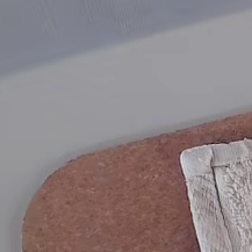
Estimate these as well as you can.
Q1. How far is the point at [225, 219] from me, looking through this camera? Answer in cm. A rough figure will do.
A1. about 26 centimeters

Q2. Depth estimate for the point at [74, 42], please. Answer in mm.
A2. about 280 millimeters

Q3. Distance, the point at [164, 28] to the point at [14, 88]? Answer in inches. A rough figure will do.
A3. about 3 inches

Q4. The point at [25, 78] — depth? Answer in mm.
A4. about 293 millimeters

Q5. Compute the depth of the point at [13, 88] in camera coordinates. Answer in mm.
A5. about 292 millimeters

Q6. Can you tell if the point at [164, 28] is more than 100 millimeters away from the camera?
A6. yes

